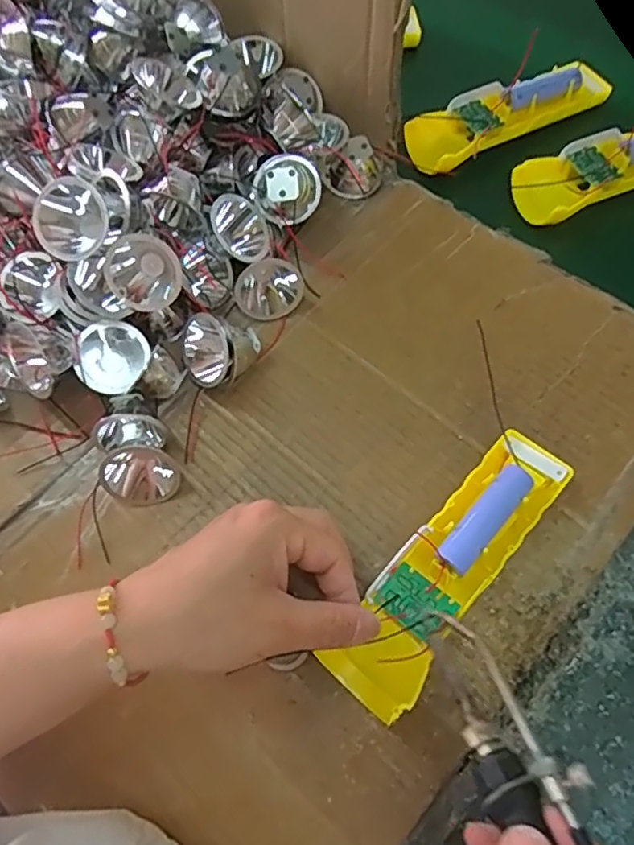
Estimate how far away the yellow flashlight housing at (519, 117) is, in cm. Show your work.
Edges: (407, 155), (594, 71)
True size ~ 15.3 cm
Size in pixels = sqrt((594 - 407)**2 + (155 - 71)**2) = 205 px
Focal length ~ 600 px
Depth = focal length * true size / size in pixels = 600 * 15.3 / 205 = 44.8 cm
